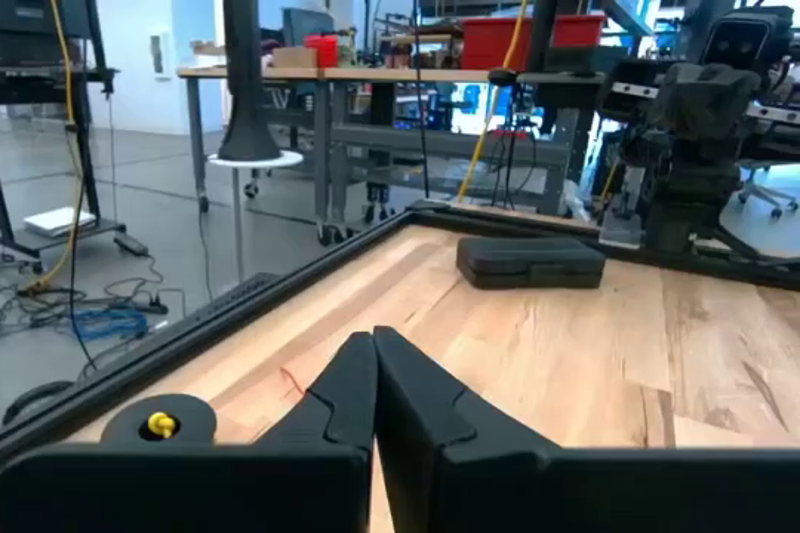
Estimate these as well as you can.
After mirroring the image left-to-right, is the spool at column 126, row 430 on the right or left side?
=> right
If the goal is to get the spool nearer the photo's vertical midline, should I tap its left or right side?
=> left
